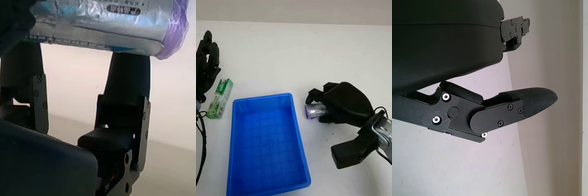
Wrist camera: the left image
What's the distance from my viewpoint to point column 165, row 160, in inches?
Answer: Approximately 28.0 inches.
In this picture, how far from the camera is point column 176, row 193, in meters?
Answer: Approximately 0.707 meters.
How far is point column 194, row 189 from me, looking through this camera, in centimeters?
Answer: Approximately 71.3 centimeters.
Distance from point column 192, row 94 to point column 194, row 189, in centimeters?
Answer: Approximately 42.9 centimeters.
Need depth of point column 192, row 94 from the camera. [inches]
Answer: Approximately 13.7 inches.
